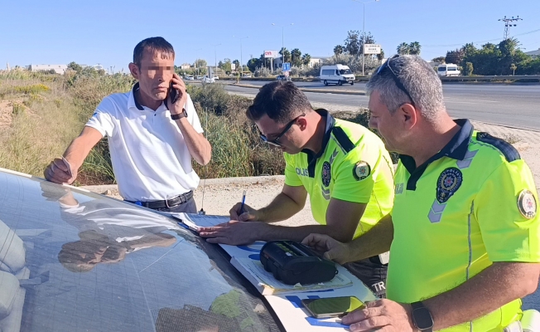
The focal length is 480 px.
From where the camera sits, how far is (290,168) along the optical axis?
2.82 meters

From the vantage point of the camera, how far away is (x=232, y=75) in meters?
79.4

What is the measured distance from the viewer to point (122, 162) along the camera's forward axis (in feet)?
9.60

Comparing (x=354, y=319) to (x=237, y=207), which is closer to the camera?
(x=354, y=319)

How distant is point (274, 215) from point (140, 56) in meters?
1.21

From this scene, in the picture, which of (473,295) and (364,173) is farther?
(364,173)

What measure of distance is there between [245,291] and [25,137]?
30.1 ft

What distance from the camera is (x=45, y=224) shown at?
1730 mm

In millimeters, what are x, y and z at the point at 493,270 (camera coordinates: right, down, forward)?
(692, 322, 1487)

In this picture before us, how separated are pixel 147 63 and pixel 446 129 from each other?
180cm

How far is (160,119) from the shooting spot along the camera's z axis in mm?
2979

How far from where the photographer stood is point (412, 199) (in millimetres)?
1751

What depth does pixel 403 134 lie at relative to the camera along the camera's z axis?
1.71m

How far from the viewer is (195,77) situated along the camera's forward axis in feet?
176

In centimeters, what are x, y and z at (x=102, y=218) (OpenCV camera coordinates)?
(-68, 21, 196)

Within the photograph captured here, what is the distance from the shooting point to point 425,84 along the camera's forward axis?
5.43 feet

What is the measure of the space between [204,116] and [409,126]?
8535 millimetres

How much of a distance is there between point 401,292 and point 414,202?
340mm

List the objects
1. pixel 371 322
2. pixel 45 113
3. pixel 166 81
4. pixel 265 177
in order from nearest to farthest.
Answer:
pixel 371 322, pixel 166 81, pixel 265 177, pixel 45 113

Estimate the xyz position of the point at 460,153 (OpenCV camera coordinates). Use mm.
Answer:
(638, -43, 1611)

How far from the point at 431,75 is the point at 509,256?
658 mm

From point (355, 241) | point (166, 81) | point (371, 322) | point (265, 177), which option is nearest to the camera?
point (371, 322)
